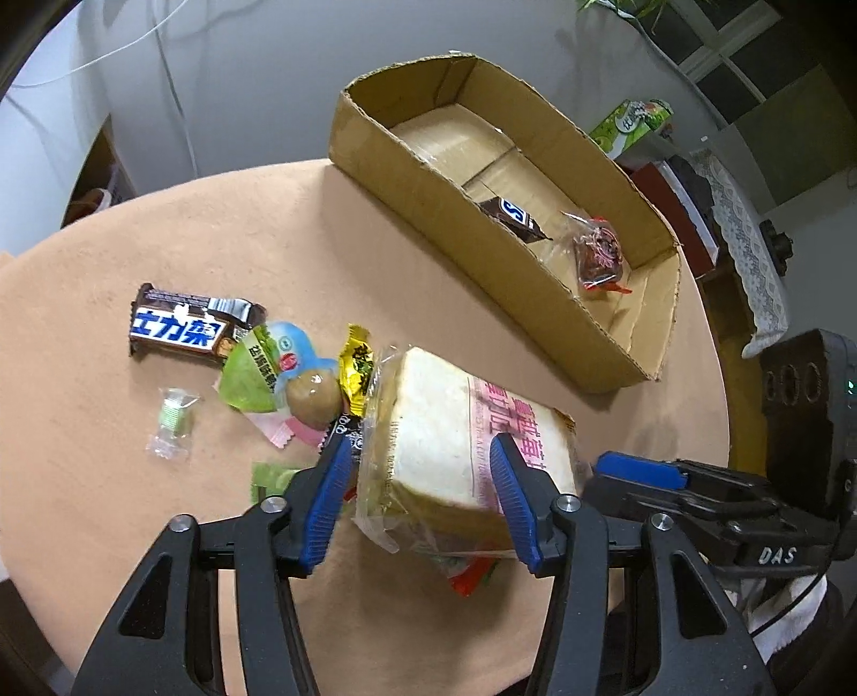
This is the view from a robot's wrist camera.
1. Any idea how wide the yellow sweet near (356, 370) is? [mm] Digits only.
17
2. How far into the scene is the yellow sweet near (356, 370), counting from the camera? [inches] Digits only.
6.2
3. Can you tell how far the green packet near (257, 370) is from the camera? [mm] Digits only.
138
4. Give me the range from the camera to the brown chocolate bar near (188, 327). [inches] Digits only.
5.1
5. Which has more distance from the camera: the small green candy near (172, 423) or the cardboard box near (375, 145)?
cardboard box
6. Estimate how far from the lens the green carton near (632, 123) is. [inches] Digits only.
21.2
